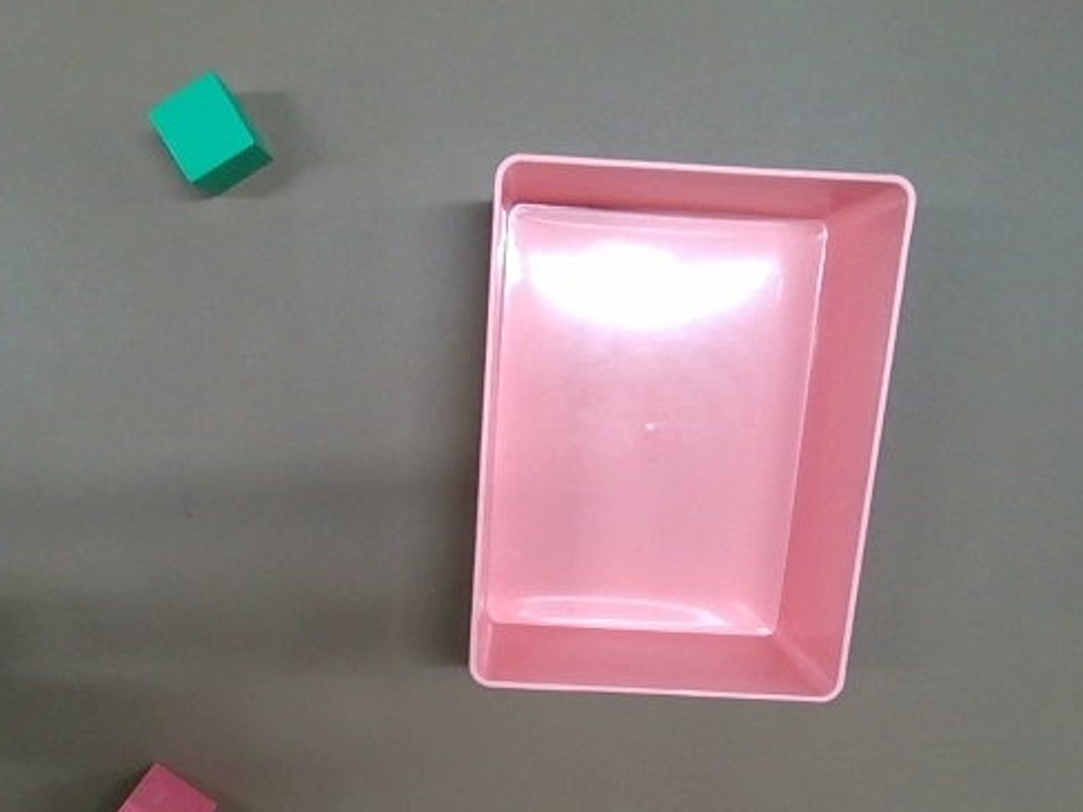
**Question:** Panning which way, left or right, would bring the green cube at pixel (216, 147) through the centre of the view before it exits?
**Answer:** left

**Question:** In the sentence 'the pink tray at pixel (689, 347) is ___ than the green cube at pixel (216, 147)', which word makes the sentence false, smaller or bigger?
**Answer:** smaller

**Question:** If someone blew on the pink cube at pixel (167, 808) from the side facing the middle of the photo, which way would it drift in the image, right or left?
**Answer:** left

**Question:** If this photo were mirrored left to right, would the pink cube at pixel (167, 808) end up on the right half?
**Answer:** yes

